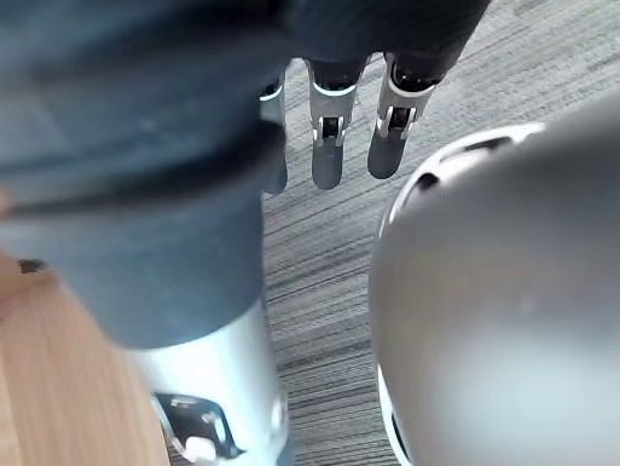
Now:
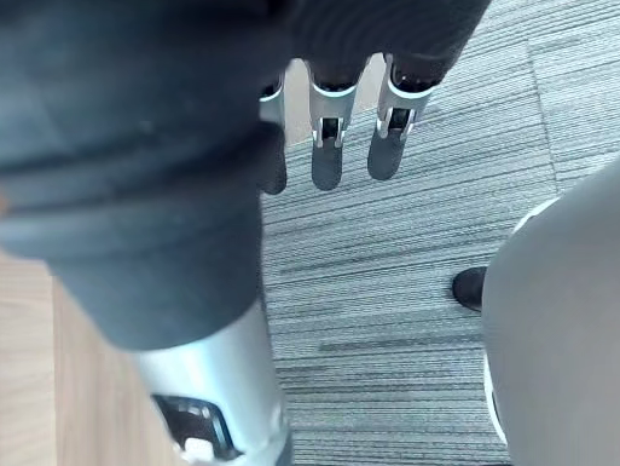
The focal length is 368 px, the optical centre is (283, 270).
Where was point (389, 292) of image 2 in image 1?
[283, 317]
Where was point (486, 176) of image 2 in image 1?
[340, 201]
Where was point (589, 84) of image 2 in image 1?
hidden
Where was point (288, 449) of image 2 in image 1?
on the gripper
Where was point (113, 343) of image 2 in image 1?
on the gripper
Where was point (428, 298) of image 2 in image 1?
[314, 317]
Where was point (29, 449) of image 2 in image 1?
out of view
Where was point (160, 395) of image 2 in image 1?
on the gripper
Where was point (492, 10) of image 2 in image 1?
hidden
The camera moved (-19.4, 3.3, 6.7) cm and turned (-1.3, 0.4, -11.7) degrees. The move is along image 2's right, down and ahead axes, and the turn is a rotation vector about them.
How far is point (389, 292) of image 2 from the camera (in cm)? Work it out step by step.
Match in image 1: (283, 317)
Lens distortion: small
Corrected for the turn = (283, 317) rotated by (1.3, -0.4, 11.7) degrees = (272, 307)
Parallax in x = 272 − 389 = -117 px
Pixels from centre = 272 − 283 = -11 px
Depth = (focal length × move right − pixels from centre × move ahead) ÷ parallax = (368 × (-19.4) − (-11) × 6.7) ÷ (-117) = (-7139.2 − (-73.7)) ÷ (-117) = -7065.5 ÷ (-117) = 60.4 cm
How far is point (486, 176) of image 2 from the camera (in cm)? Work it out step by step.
Match in image 1: (340, 201)
Lens distortion: small
Corrected for the turn = (340, 201) rotated by (1.3, -0.4, 11.7) degrees = (351, 205)
Parallax in x = 351 − 486 = -135 px
Pixels from centre = 351 − 283 = 68 px
Depth = (focal length × move right − pixels from centre × move ahead) ÷ parallax = (368 × (-19.4) − 68 × 6.7) ÷ (-135) = (-7139.2 − 455.6) ÷ (-135) = -7594.8 ÷ (-135) = 56.3 cm
